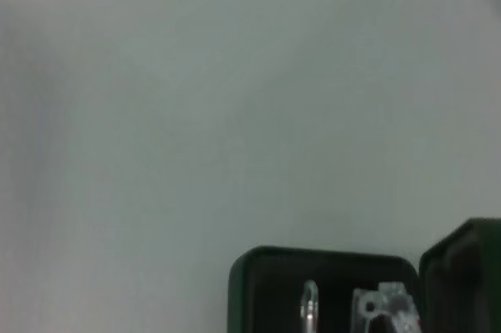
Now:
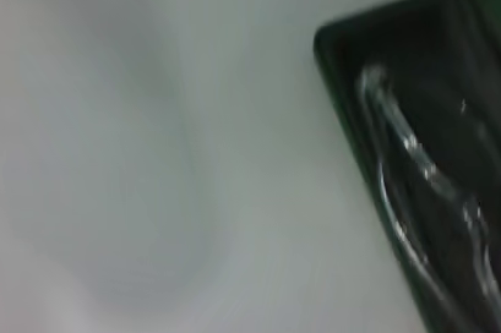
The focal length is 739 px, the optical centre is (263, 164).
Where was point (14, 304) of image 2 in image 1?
out of view
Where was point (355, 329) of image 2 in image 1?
out of view
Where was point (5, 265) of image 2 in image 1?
out of view
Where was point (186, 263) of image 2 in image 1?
out of view
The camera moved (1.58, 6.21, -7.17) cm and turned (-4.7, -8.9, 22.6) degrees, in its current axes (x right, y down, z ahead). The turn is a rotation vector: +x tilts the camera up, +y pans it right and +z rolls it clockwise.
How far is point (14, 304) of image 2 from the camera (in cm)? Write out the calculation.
In image 1: out of view, so can't triangulate
Estimated depth ≈ 30.8 cm
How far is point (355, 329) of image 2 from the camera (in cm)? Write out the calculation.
In image 1: out of view, so can't triangulate
Estimated depth ≈ 30.1 cm
